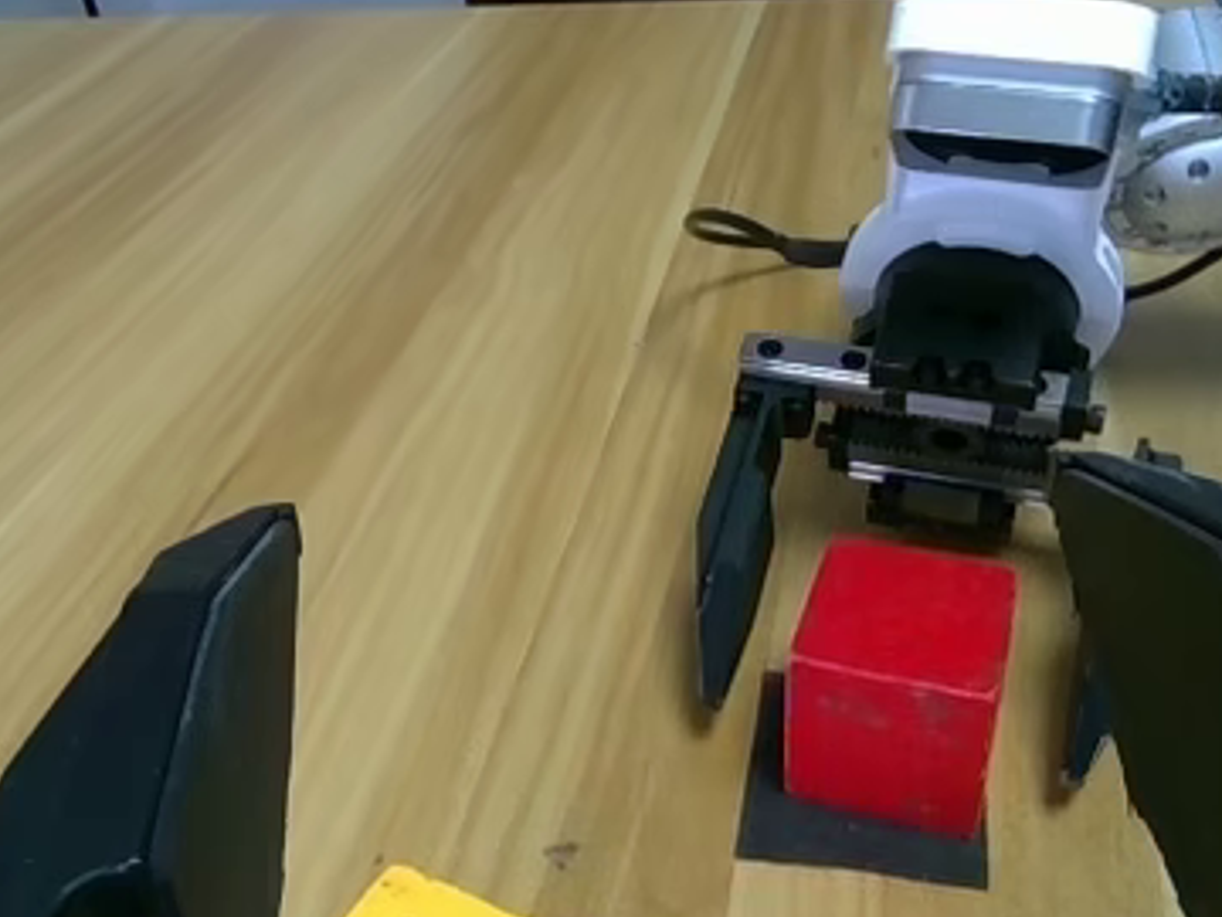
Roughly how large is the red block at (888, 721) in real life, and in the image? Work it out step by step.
Physical span ≈ 5.5 cm
Edges: (874, 817), (915, 552)
Apparent span = √((915 − 874)² + (817 − 552)²) = 268 px
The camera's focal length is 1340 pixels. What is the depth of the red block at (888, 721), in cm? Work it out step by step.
Depth = focal length × physical span ÷ apparent span = 1340 × 5.5 ÷ 268 = 27.5 cm
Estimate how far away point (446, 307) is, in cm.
48.3
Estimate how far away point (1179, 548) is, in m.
0.100
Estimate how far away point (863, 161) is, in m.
0.551
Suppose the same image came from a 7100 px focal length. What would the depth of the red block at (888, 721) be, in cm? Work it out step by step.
Depth = focal length × physical span ÷ apparent span = 7100 × 5.5 ÷ 268 = 145.7 cm
